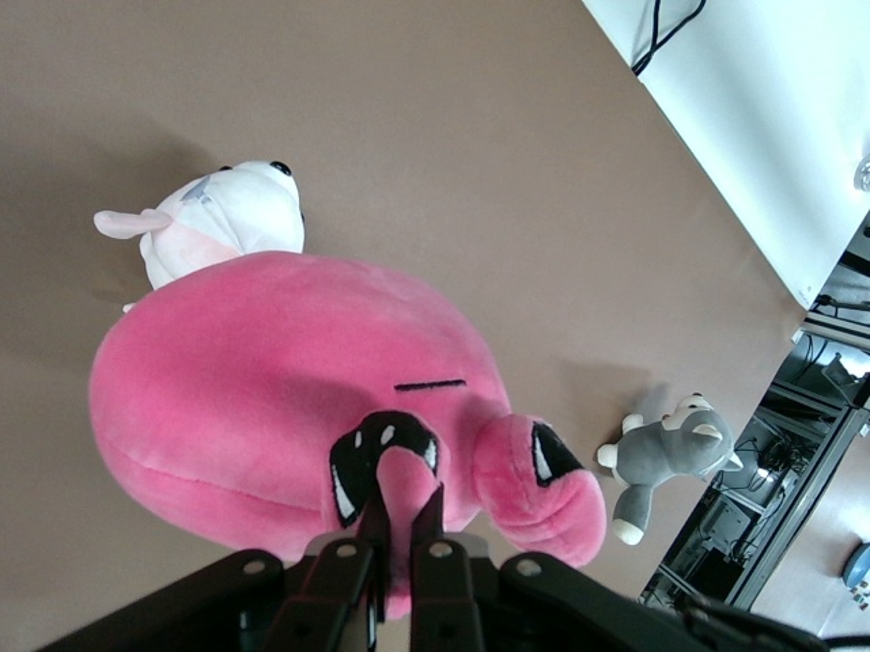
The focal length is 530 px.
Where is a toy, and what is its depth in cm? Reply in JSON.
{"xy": [276, 383], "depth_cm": 18.9}
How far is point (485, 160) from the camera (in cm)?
61.5
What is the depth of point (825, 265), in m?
1.089
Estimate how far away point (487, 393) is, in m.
0.213
